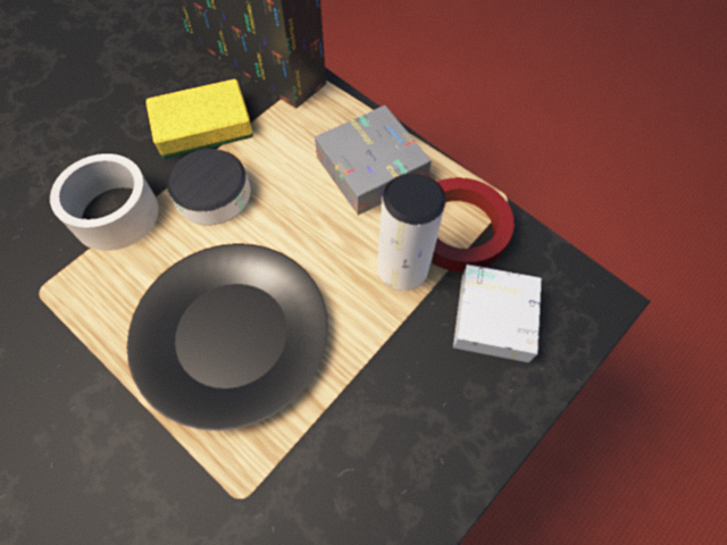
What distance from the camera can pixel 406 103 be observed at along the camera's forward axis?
150.9 centimetres

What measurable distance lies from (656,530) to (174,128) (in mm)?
1106

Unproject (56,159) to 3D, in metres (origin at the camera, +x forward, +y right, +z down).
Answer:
(0.612, -0.365, -0.134)

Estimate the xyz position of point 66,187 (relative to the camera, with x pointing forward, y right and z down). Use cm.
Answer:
(54.2, -31.2, -8.9)

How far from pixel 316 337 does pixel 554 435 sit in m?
0.787

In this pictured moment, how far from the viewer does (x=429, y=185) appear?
431 millimetres

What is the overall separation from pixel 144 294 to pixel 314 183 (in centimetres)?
22.0

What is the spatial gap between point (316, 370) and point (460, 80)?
131.6 centimetres

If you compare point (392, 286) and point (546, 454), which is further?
point (546, 454)

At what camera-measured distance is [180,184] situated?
0.551 m

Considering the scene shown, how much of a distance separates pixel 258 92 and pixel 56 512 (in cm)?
50.9

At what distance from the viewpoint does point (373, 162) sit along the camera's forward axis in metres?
0.563

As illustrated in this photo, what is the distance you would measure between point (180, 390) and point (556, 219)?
1.109 m

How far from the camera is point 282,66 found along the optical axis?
601mm

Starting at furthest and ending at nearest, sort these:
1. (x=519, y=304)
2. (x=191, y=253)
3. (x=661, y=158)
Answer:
(x=661, y=158) → (x=191, y=253) → (x=519, y=304)

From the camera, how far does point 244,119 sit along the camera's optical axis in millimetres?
600

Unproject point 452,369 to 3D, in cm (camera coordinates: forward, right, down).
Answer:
(49.9, 8.6, 9.4)

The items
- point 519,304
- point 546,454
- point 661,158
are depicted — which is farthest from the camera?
point 661,158

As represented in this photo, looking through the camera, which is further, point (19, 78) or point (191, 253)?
point (19, 78)

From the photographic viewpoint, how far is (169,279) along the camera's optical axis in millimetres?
522

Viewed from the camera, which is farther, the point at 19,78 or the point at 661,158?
the point at 661,158

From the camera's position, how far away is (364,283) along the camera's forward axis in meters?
0.538

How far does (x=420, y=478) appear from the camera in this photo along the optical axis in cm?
45.3
